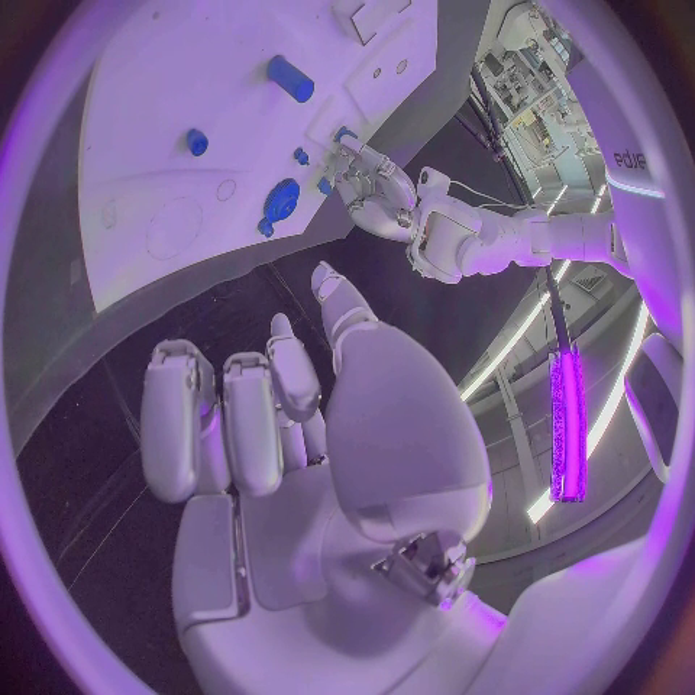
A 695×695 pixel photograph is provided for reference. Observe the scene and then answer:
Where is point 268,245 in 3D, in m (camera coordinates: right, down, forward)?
(-0.142, -0.161, 0.351)

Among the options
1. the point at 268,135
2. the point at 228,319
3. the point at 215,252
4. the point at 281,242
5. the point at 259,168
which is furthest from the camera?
the point at 228,319

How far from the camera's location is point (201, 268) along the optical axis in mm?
227

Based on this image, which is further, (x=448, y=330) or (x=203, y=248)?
(x=448, y=330)

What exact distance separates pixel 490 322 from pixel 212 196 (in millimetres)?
1484

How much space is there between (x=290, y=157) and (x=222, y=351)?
0.658m

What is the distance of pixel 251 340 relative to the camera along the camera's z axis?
0.775m

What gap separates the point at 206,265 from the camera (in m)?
0.232

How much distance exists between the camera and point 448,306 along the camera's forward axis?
1.046 metres

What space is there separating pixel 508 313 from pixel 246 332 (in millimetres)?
1618

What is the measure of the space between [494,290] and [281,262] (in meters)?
1.313

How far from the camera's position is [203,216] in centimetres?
16.4

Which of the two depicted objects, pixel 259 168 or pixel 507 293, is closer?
pixel 259 168

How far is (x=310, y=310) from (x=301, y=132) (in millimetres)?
776

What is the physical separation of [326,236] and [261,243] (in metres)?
0.335

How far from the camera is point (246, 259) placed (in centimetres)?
32.5

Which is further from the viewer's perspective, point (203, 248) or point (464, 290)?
point (464, 290)

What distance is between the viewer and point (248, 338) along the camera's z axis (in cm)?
76.7

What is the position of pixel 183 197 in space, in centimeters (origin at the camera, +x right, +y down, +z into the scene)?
(-14.6, -11.1, 12.5)

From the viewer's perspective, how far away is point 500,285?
40.20 inches

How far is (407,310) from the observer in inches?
40.46

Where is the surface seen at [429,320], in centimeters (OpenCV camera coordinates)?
(51.7, -12.2, 106.3)

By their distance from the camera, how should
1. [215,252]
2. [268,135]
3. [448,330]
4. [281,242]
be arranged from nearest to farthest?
[268,135], [215,252], [281,242], [448,330]
